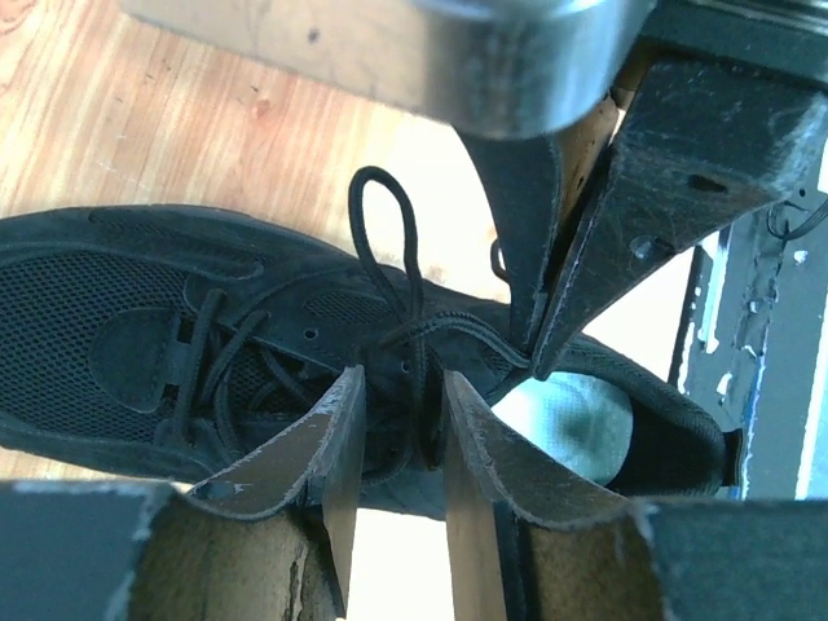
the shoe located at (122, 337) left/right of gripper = Left
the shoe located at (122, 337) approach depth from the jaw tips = 1.3 centimetres
